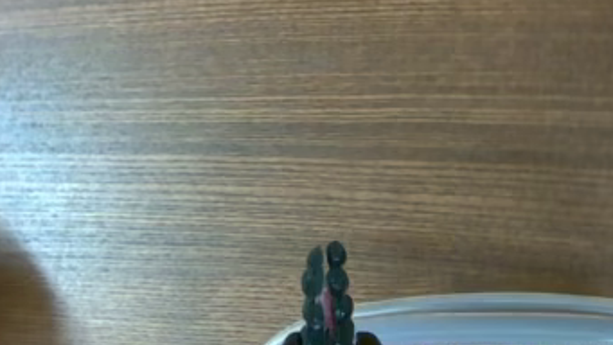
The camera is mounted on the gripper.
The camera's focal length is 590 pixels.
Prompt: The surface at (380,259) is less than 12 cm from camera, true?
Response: No

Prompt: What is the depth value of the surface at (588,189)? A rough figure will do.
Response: 22 cm

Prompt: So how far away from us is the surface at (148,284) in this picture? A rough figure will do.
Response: 25 cm

